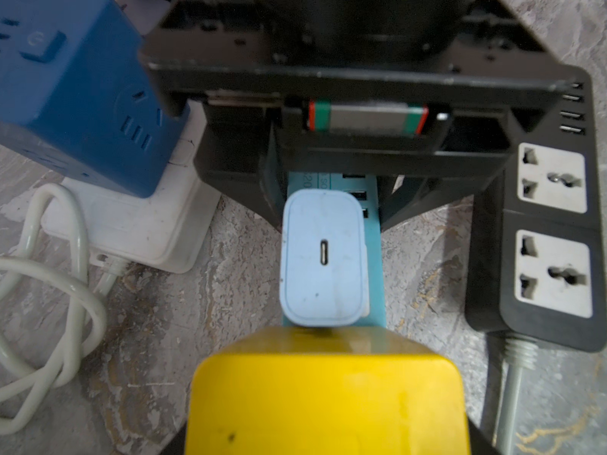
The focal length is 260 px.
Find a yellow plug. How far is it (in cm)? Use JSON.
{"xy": [326, 402], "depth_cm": 4.8}
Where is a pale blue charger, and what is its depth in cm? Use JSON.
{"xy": [324, 259], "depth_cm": 8.3}
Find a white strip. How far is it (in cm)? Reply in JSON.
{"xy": [136, 227], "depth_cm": 13.4}
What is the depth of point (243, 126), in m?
0.082
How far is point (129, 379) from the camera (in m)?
0.141
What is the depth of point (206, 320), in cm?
14.8
